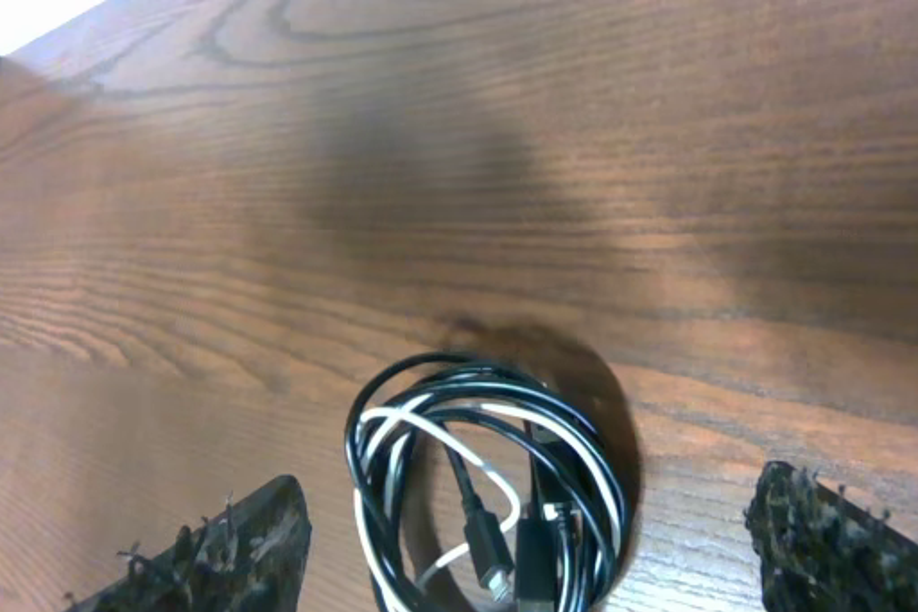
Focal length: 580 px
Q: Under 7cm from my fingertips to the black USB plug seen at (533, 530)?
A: No
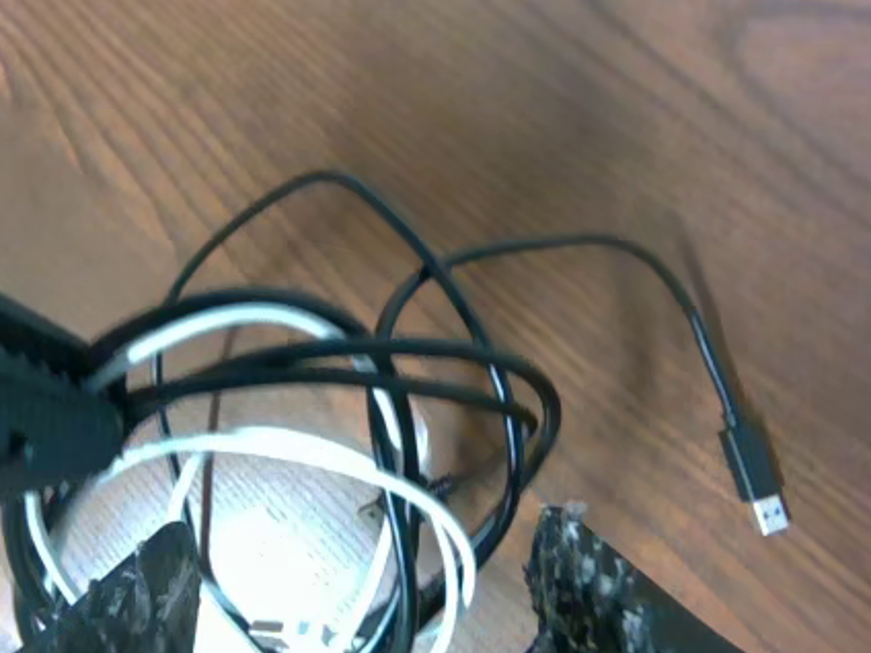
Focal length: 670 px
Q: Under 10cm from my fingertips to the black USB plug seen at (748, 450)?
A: No
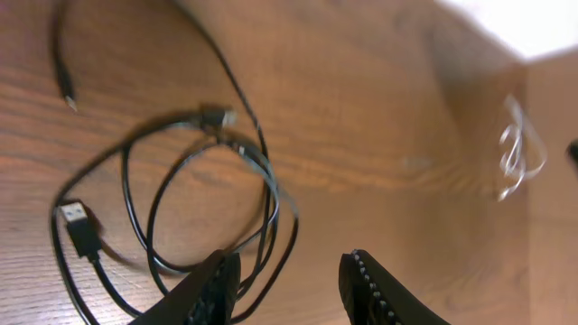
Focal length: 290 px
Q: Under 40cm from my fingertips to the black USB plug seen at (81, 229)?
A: Yes
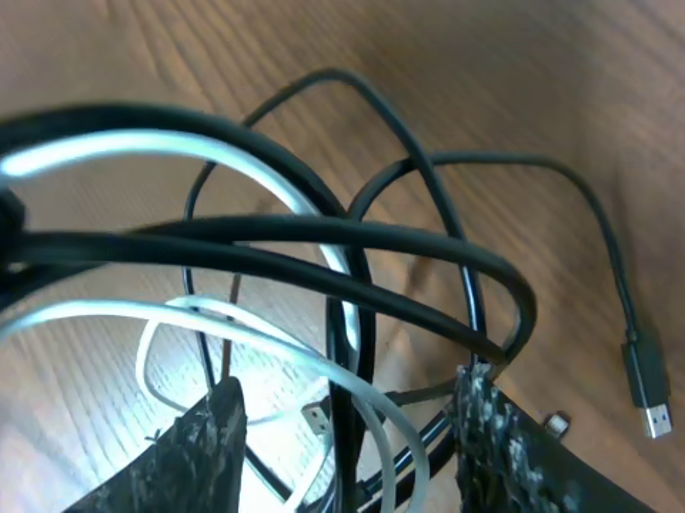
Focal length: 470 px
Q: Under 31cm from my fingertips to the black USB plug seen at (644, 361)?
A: Yes
